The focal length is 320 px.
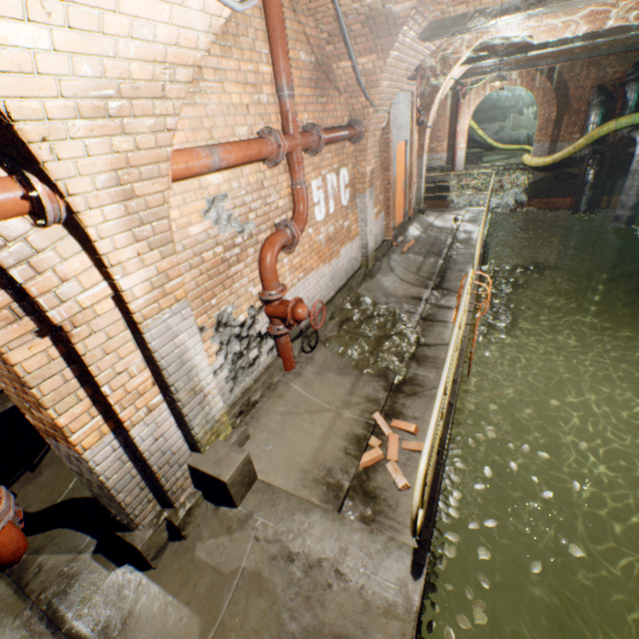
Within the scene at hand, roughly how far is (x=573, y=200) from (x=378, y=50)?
46.0ft

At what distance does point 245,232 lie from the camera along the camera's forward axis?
3.55 meters

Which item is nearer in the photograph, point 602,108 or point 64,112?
point 64,112

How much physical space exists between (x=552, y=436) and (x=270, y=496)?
977 cm

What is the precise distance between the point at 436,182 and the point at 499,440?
43.3 feet

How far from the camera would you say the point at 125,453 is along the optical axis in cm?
270

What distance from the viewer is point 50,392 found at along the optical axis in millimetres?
2148

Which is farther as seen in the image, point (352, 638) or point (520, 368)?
point (520, 368)

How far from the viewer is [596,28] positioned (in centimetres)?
688

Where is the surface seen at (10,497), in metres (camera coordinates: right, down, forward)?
(-1.81, 1.04, 1.87)

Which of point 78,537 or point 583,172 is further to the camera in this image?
point 583,172

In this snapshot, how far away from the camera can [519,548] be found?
701cm

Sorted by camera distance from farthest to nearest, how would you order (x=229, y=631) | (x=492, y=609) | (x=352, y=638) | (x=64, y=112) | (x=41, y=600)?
1. (x=492, y=609)
2. (x=41, y=600)
3. (x=229, y=631)
4. (x=352, y=638)
5. (x=64, y=112)

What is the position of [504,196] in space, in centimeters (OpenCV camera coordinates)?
(918, -611, 1584)

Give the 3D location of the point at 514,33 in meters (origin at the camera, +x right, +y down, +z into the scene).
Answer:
(4.29, -6.29, 7.02)

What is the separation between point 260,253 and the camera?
379 centimetres

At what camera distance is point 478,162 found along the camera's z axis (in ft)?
68.5

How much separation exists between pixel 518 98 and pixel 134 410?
29.1m

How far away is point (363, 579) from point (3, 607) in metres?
3.49

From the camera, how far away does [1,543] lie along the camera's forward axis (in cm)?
182

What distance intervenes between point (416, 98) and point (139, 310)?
9.50m

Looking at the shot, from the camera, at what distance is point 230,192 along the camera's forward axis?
3268mm

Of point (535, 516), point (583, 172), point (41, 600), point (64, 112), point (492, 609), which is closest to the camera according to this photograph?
point (64, 112)
